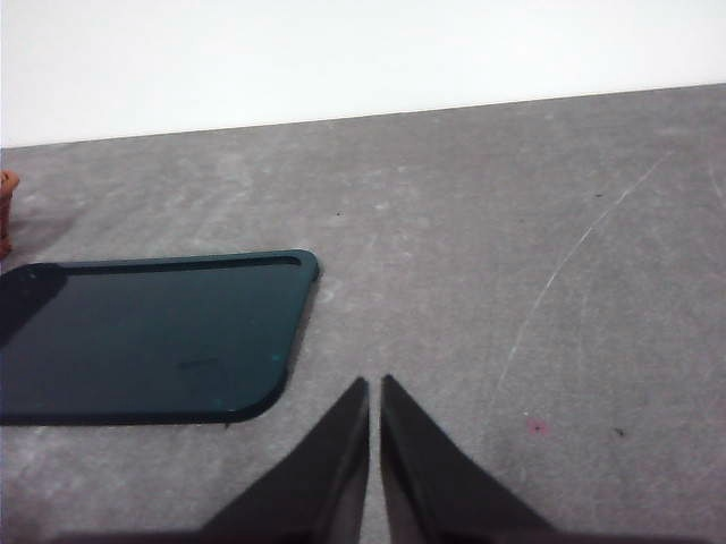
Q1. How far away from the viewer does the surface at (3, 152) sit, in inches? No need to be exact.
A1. That's 29 in.

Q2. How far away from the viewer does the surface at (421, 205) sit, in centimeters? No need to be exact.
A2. Close to 46 cm.

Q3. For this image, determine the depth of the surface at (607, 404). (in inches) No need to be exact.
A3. I'd say 10 in.

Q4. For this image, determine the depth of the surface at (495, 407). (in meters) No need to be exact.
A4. The surface at (495, 407) sits about 0.26 m away.

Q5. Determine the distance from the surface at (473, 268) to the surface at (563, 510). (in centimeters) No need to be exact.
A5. Estimated: 19 cm.

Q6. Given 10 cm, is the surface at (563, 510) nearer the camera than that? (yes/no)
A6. no

